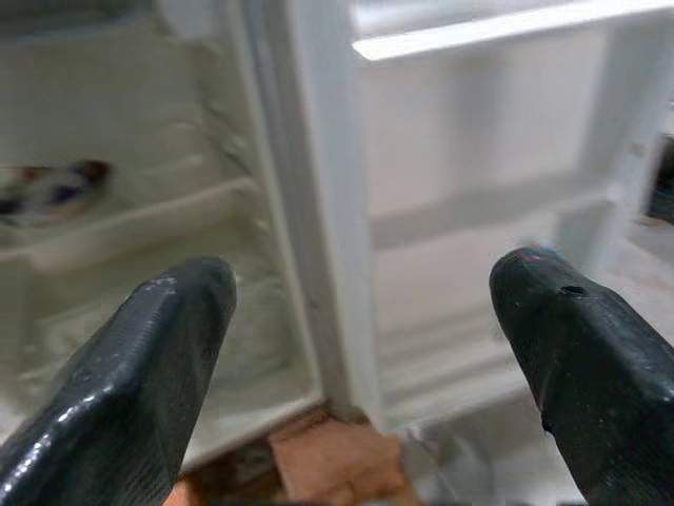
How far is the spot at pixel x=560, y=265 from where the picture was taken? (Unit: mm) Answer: Roughly 85 mm
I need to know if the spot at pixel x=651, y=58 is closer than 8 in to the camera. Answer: Nope
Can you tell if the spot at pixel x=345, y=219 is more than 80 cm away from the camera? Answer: Nope
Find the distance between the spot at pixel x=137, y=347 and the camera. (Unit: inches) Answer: Roughly 2.4 in
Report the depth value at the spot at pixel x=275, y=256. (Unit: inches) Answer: Roughly 25.2 in
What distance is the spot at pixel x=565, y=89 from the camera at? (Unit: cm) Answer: Roughly 48.9 cm
